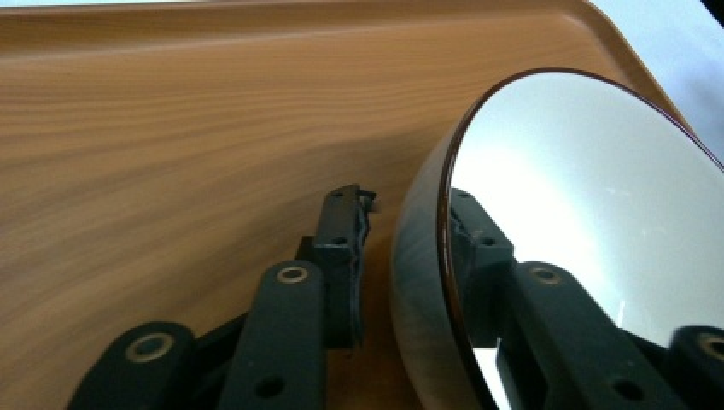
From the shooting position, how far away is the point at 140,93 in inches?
4.80

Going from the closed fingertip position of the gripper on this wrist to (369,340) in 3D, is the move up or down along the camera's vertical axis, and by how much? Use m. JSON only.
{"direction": "down", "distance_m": 0.036}

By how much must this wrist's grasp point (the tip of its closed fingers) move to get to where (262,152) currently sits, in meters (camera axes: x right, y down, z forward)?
(-0.045, -0.026, 0.017)

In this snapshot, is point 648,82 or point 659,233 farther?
point 648,82

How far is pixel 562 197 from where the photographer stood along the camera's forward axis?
165 mm

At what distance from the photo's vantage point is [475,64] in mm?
193

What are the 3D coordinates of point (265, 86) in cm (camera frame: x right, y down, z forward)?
(-3.7, -4.5, 14.1)

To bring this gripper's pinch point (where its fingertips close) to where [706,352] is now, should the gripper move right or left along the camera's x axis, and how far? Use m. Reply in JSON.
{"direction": "right", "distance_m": 0.043}

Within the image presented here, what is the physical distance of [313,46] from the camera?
6.16 inches

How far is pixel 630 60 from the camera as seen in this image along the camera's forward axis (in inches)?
9.32

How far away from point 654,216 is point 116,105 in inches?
8.18

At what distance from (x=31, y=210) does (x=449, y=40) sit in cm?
18.5

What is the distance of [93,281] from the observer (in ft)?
0.32

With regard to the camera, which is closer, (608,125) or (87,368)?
(87,368)

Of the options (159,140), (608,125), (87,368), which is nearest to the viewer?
(87,368)

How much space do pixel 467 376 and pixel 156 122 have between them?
11.7 cm

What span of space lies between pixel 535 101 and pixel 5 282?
0.531 feet

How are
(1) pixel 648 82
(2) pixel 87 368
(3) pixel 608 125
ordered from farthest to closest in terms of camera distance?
(1) pixel 648 82
(3) pixel 608 125
(2) pixel 87 368

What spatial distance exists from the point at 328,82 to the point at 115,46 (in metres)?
0.07

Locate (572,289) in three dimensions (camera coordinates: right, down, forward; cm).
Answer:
(3.8, 1.5, 6.7)

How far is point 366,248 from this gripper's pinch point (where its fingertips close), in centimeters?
2.0

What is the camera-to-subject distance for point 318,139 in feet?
0.46

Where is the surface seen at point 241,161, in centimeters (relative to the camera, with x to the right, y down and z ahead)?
(-4.1, -1.5, 12.6)

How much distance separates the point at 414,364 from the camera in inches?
3.30

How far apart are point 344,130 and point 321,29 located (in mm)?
50

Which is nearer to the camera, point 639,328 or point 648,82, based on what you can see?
point 639,328

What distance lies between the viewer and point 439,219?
0.08 metres
